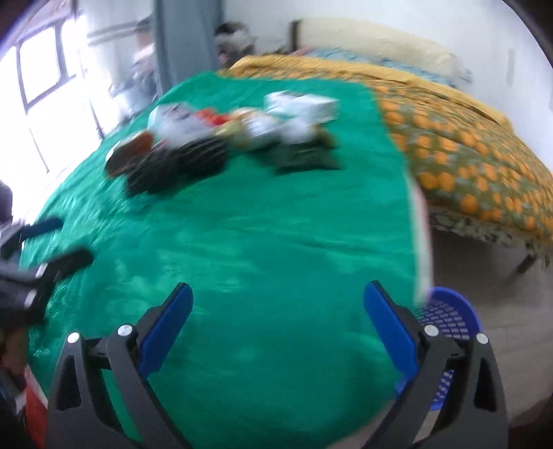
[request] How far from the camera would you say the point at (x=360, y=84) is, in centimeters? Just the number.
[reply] 54
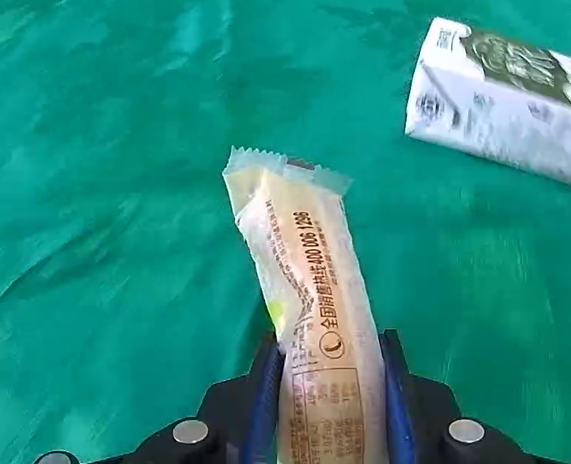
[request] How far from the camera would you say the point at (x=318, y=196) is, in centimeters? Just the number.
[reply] 12
